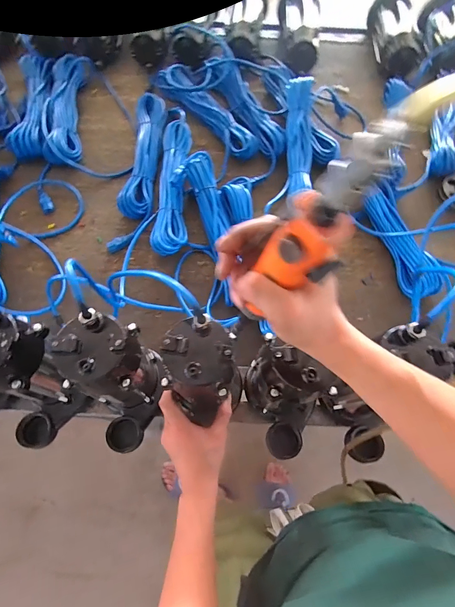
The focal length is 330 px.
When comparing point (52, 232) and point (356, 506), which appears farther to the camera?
point (52, 232)

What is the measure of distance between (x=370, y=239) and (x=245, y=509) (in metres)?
1.054

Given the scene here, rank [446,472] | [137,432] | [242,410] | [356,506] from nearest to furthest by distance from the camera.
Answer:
[446,472], [356,506], [137,432], [242,410]

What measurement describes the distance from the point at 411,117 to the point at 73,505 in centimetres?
155.7

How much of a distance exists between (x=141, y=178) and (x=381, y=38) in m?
0.841

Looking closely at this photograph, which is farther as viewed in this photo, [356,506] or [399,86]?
[399,86]

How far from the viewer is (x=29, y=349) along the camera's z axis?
42.5cm

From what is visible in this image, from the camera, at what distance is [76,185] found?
76.9cm

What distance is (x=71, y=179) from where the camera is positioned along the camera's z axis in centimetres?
78.5

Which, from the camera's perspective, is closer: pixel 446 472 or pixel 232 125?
pixel 446 472

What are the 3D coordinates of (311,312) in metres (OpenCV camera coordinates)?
(0.064, 0.007, 0.252)

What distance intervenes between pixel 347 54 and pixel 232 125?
524mm

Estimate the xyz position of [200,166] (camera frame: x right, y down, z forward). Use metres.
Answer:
(-0.057, -0.295, 0.715)

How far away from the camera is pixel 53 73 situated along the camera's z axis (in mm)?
887

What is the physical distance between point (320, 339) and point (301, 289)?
1.97 inches

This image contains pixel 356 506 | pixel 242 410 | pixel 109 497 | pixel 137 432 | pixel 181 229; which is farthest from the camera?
pixel 109 497

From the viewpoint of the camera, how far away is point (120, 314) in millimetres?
599

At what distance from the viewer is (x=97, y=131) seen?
2.708ft

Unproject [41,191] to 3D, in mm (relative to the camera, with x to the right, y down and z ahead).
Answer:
(-436, -261, 776)

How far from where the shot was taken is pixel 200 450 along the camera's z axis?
0.446 metres

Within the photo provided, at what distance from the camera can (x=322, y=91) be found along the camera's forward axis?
0.839m

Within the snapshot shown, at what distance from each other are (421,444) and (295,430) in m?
0.280

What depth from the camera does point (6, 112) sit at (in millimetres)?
862
